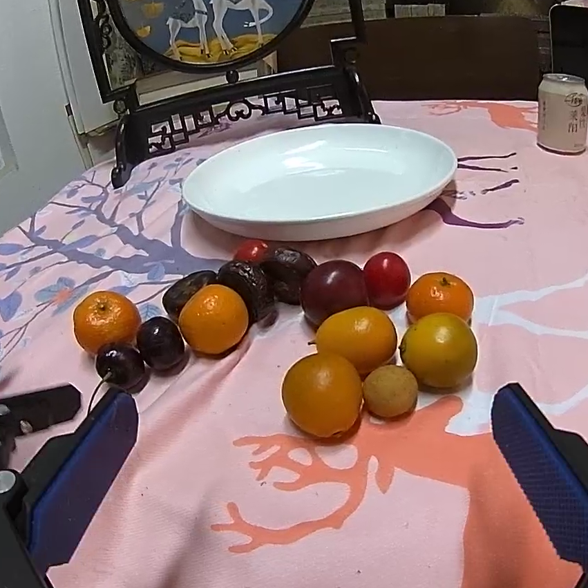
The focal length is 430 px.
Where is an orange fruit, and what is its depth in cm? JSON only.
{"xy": [213, 320], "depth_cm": 22.7}
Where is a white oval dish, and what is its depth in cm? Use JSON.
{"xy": [313, 183], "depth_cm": 42.3}
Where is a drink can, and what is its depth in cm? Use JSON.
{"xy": [562, 95], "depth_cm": 39.7}
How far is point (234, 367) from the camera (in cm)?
23.1
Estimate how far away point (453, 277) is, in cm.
22.8
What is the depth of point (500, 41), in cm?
101.7
